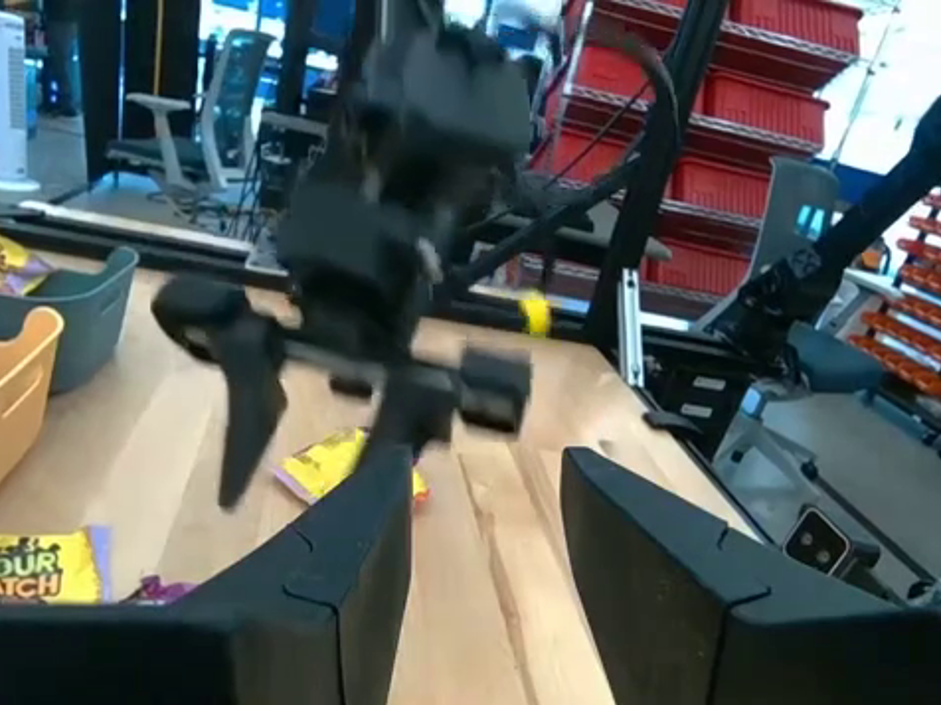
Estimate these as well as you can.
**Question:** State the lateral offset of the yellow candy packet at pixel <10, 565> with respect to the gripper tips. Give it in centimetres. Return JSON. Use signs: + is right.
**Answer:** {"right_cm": -21.0}

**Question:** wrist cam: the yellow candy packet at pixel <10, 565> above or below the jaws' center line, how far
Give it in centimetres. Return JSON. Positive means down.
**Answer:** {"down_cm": 13.3}

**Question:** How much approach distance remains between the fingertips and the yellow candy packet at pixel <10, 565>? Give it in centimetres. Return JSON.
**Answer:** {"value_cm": 14.7}

